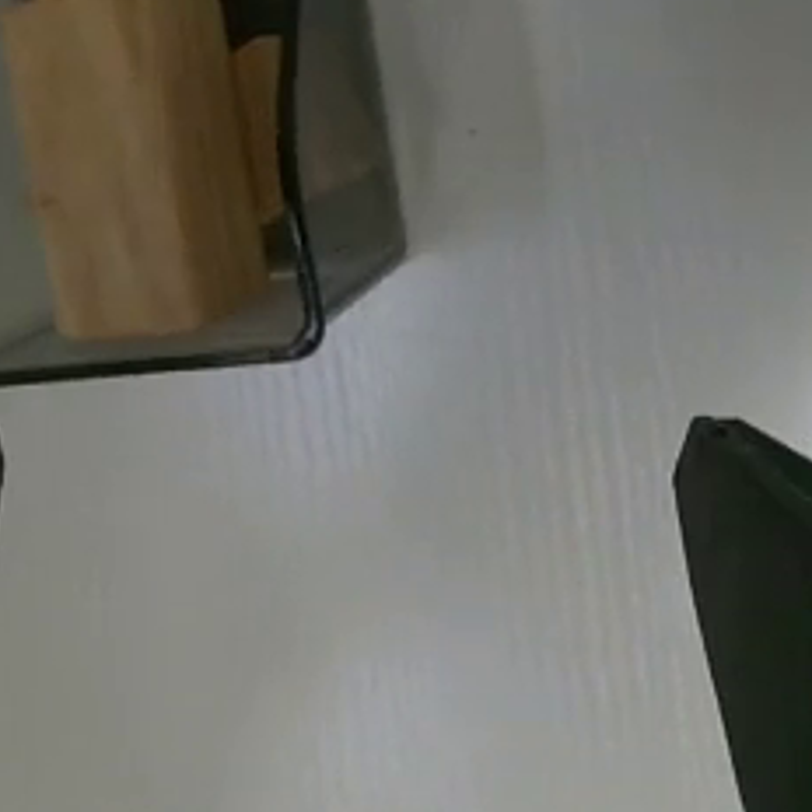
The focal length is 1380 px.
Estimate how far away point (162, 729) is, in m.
0.323
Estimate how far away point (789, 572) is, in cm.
11.2
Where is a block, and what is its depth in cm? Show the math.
Pixel: (127, 113)
Edges: (28, 181), (241, 140)
Span in the image = sqrt((241 - 28)^2 + (181 - 140)^2) = 217 px
Physical span ≈ 3.8 cm
Depth = focal length * physical span / span in the image = 1380 * 3.8 / 217 = 24.2 cm
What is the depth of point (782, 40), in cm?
25.4
